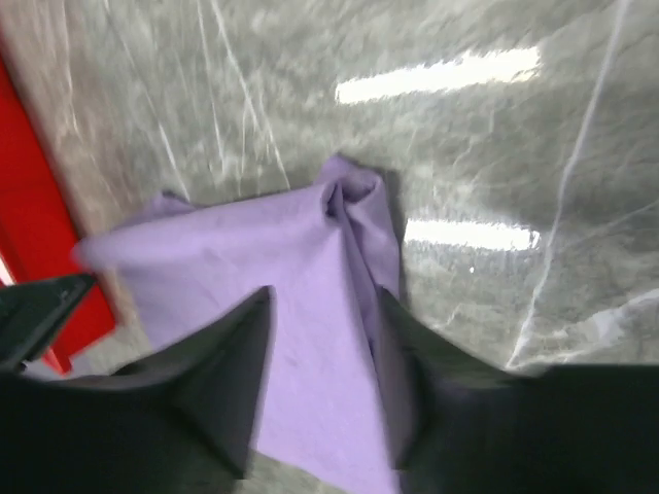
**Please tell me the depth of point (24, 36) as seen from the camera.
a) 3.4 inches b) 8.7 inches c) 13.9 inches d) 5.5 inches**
c

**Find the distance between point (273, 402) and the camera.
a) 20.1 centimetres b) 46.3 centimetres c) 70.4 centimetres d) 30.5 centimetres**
d

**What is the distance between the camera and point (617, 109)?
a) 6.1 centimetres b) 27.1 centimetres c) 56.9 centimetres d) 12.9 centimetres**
d

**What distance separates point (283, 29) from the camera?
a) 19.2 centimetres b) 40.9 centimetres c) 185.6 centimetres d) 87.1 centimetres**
a

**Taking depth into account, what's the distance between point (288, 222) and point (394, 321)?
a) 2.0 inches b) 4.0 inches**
b

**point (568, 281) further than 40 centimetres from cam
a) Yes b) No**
b

